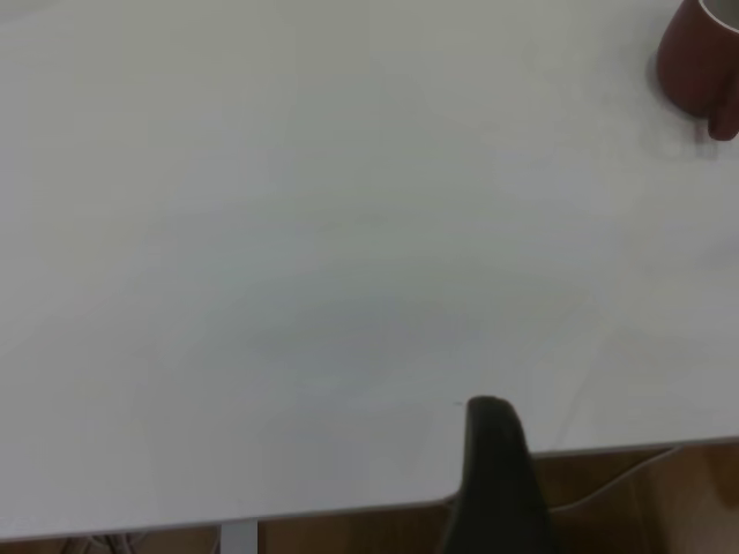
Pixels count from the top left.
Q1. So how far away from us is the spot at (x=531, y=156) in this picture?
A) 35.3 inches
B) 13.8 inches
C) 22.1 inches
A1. C)

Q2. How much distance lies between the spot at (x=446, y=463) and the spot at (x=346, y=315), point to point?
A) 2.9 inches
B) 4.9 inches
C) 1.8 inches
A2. B)

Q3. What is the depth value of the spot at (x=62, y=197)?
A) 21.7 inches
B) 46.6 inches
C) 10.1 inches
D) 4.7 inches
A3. A)

